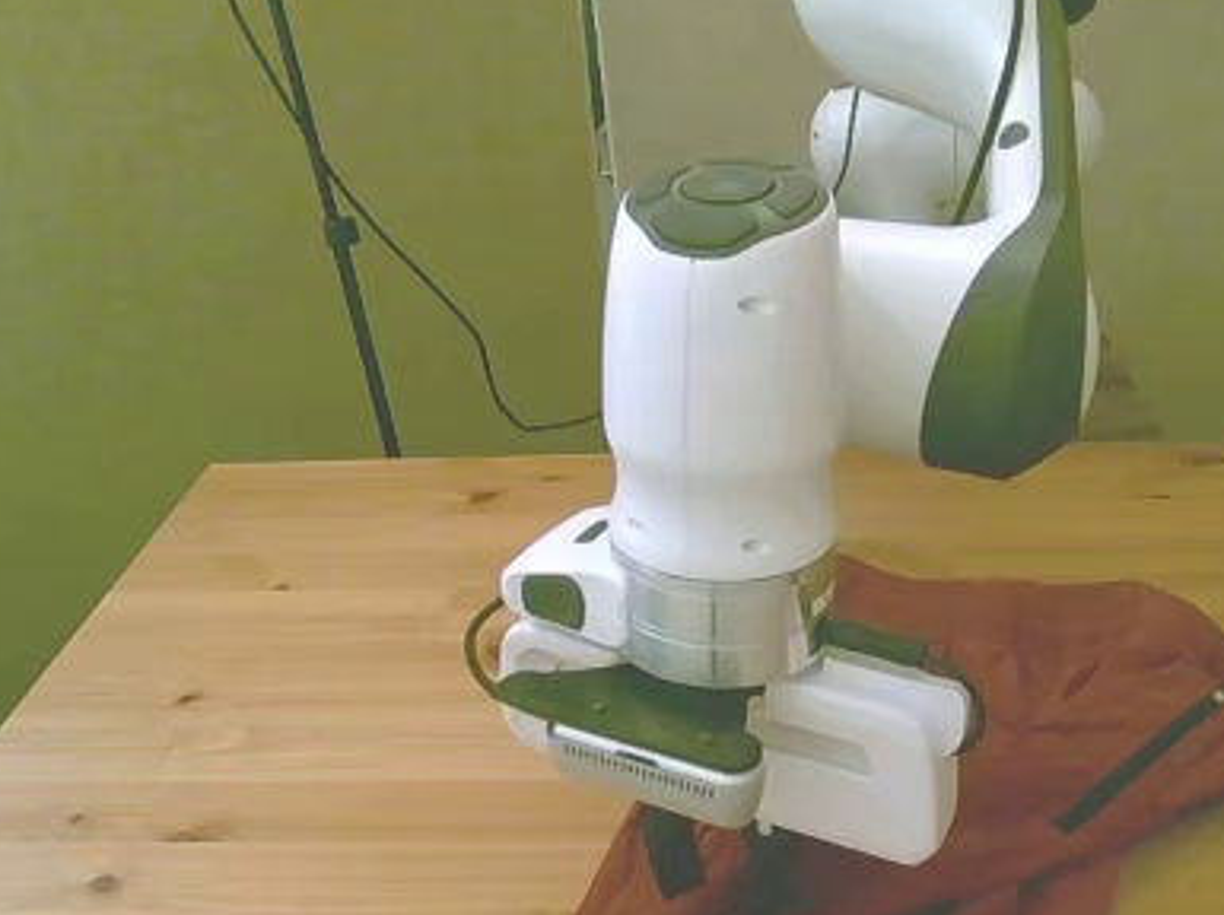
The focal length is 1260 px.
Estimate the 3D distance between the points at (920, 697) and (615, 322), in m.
0.178
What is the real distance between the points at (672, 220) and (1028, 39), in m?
0.237
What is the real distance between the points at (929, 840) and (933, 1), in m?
0.370
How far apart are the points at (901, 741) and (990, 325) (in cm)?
15.8
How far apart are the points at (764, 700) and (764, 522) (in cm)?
8.3
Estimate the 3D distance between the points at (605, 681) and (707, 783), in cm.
6.0
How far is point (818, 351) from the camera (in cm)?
42.1
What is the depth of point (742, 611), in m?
0.453
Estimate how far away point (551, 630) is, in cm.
51.1
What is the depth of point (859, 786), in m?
0.487
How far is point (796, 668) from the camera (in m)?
0.483
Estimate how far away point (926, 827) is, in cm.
48.2
